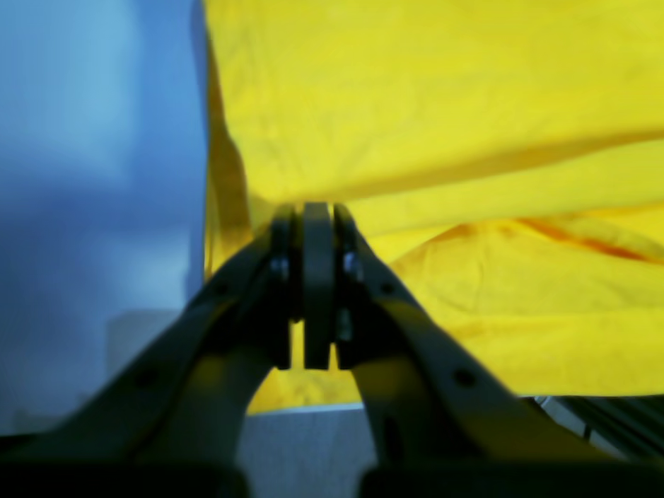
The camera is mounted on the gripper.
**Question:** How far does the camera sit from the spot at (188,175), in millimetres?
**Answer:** 189 mm.

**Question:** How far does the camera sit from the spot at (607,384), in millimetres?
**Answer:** 210 mm.

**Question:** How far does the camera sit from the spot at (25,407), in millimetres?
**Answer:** 207 mm.

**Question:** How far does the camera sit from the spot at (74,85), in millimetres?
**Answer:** 183 mm.

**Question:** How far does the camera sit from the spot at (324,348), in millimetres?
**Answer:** 100 mm.

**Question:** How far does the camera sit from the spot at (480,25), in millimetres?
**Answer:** 184 mm.

